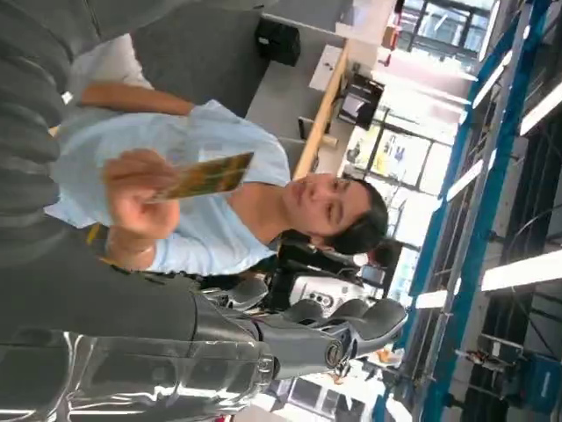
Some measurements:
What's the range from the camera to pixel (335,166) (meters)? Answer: 3.015 m
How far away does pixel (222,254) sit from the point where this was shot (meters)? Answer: 0.847 m
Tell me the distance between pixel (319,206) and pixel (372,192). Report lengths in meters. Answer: 0.124 m
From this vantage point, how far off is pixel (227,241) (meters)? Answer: 0.849 m
